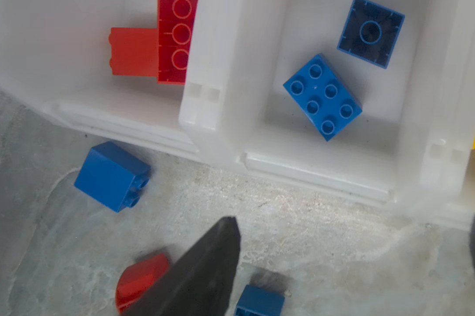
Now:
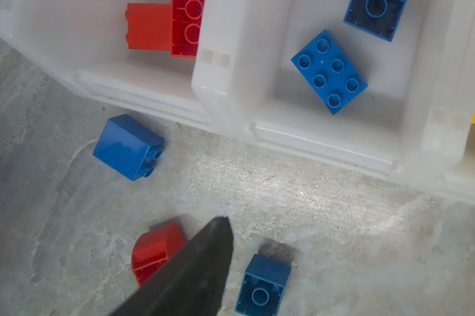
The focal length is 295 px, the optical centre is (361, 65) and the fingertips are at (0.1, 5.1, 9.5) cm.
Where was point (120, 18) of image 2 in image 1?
[103, 43]
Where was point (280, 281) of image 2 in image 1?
[273, 312]
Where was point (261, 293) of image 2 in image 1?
out of view
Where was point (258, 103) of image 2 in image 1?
[249, 131]
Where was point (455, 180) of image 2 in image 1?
[452, 207]
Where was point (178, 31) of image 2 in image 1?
[165, 57]
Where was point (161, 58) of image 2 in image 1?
[147, 84]
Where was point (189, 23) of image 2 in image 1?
[176, 48]
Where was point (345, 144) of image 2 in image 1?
[340, 174]
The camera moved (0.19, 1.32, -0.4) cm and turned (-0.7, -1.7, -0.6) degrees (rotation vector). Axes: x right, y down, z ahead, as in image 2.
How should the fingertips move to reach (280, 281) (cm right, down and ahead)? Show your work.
In image 1: (273, 312)
Lens distortion: small
Without the rotation = (273, 312) rotated by (0.7, 1.7, 0.6) degrees = (281, 303)
Parallax in y = 303 - 281 = 22 px
Pixels from centre = 303 - 65 = 238 px
Depth = (focal length * move down - pixels from centre * move ahead) / parallax = (295 * 1.32 - 238 * (-0.4)) / 22 = (389.4 - (-95.2)) / 22 = 484.6 / 22 = 22.0 cm
Right of the camera: about -6.1 cm
Down from the camera: about 15.0 cm
From the fingertips = (right, down, depth) - fingertips = (-6.1, 15.0, 22.0) - (0.1, 5.1, 9.5) = (-6.2, 9.9, 12.5) cm
Between the fingers? no
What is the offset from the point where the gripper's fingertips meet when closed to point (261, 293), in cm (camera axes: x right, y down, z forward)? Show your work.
In image 1: out of view, so can't triangulate
Depth by eye: about 22.7 cm
Right of the camera: about -7.7 cm
Down from the camera: about 16.4 cm
From the fingertips = (right, down, depth) - fingertips = (-7.7, 16.4, 22.7) - (0.1, 5.1, 9.5) = (-7.8, 11.3, 13.2) cm
Between the fingers? no
